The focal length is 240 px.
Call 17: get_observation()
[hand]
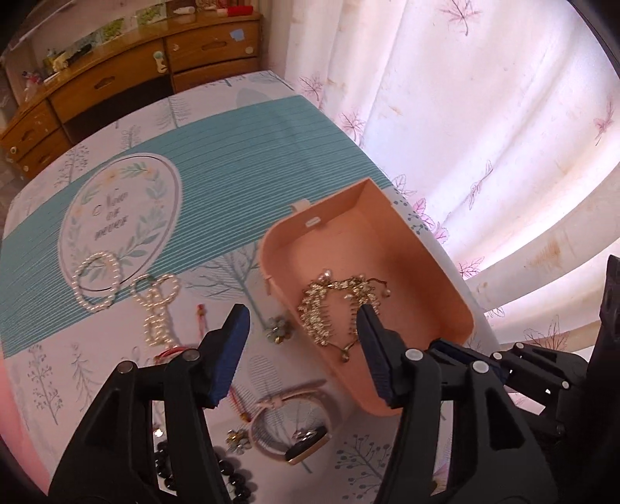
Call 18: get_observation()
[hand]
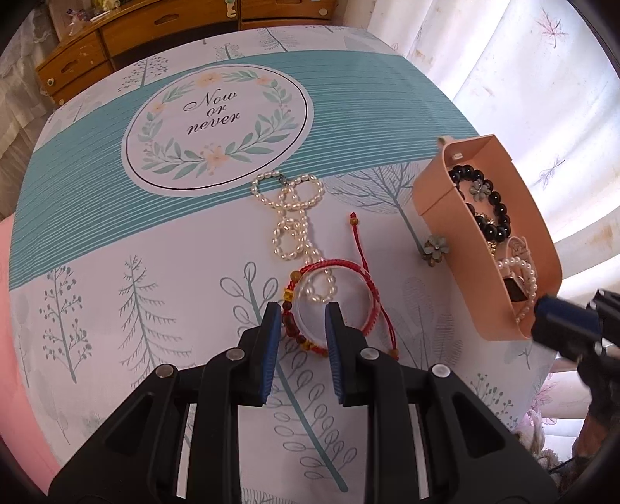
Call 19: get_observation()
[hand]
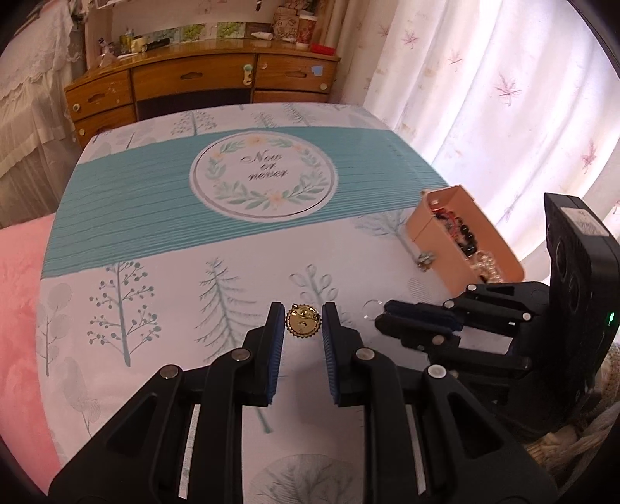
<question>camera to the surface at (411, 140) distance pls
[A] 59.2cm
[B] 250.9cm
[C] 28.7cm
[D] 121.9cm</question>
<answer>[A]</answer>
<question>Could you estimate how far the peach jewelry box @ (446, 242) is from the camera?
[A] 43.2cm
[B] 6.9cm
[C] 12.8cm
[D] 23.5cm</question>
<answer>[D]</answer>
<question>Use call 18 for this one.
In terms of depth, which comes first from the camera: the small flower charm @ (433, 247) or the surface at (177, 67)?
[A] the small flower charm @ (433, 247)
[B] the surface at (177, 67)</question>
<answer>[A]</answer>
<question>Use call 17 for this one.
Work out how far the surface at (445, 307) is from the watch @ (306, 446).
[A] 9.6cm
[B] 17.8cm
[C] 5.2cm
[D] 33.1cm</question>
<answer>[B]</answer>
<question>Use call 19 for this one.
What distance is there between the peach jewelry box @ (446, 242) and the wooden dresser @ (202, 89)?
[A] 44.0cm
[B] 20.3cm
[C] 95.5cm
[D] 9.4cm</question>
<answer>[C]</answer>
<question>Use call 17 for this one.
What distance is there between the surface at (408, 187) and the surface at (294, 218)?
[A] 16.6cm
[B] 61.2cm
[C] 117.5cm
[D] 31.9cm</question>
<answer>[D]</answer>
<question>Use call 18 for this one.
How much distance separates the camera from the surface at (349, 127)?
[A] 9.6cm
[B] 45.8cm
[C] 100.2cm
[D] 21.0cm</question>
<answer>[D]</answer>
